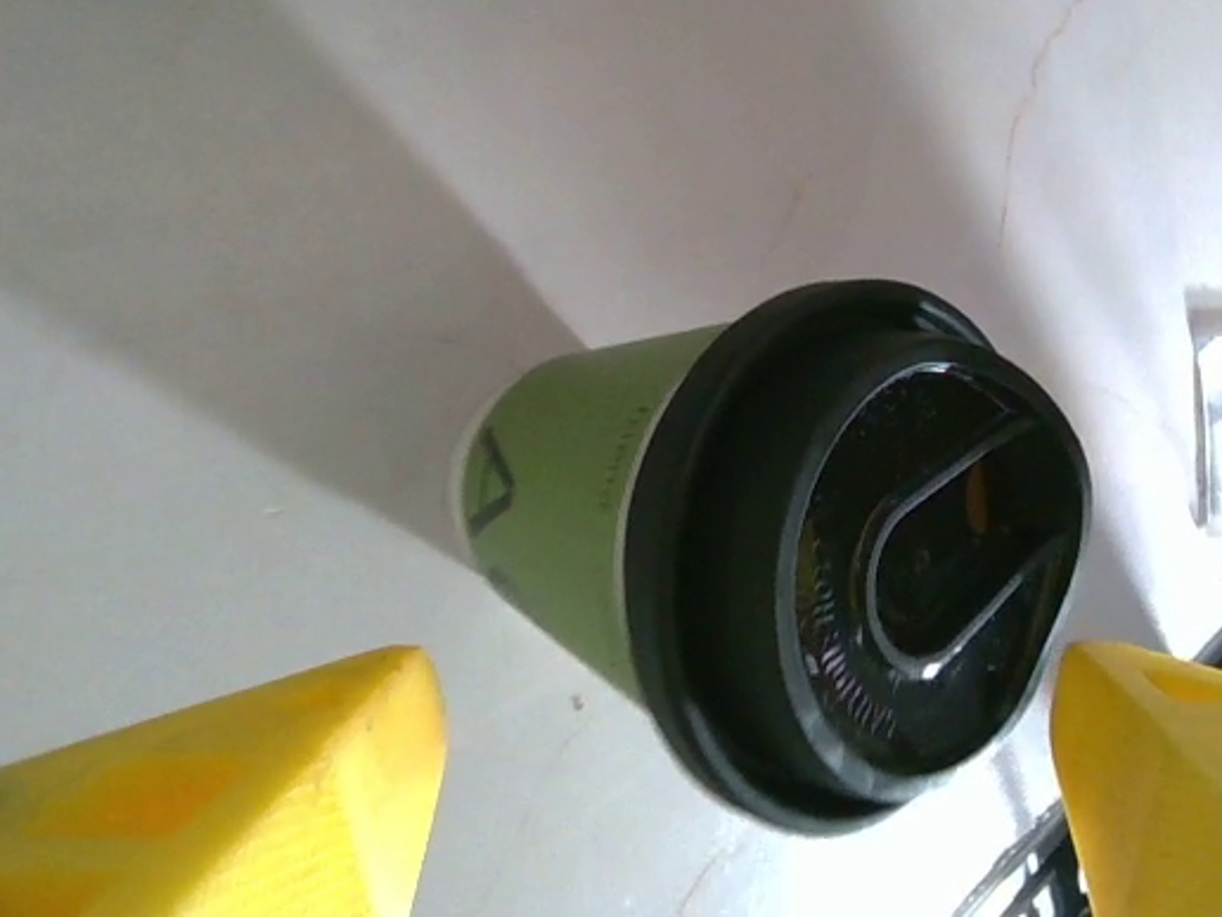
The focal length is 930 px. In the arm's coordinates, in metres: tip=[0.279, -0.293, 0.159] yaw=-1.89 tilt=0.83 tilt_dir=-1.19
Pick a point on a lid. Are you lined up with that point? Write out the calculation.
Lid: at (884, 550)
Where the gripper would land if it went straight down: (330, 536)
Offset right in the image ~ 0.045 m
Offset up in the image ~ 0.007 m
Image right, in the arm's axes = (cos(yaw), sin(yaw)) = (cos(-1.89), sin(-1.89)) = (-0.314, -0.949)
Image up, in the arm's axes = (-sin(yaw), cos(yaw)) = (0.949, -0.314)
Move = offset right * image right + offset up * image up = 0.045 * (-0.314, -0.949) + 0.007 * (0.949, -0.314) = (-0.007, -0.045) m
Target = tip + move = (0.279, -0.293) + (-0.007, -0.045) = (0.272, -0.338) m
Length of the move = sqrt((-0.007)**2 + (-0.045)**2) = 0.046 m
Lined up (within 0.02 m)? 0.046 >= 0.02, so no
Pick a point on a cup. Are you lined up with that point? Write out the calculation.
Cup: at (562, 494)
Where the gripper would land if it went straight down: (330, 536)
Offset right in the image ~ 0.016 m
Offset up in the image ~ 0.014 m
Image right, in the arm's axes = (cos(yaw), sin(yaw)) = (cos(-1.89), sin(-1.89)) = (-0.314, -0.949)
Image up, in the arm's axes = (-sin(yaw), cos(yaw)) = (0.949, -0.314)
Move = offset right * image right + offset up * image up = 0.016 * (-0.314, -0.949) + 0.014 * (0.949, -0.314) = (0.008, -0.020) m
Target = tip + move = (0.279, -0.293) + (0.008, -0.020) = (0.287, -0.313) m
Length of the move = sqrt(0.008**2 + (-0.020)**2) = 0.022 m
Lined up (within 0.02 m)? 0.022 >= 0.02, so no
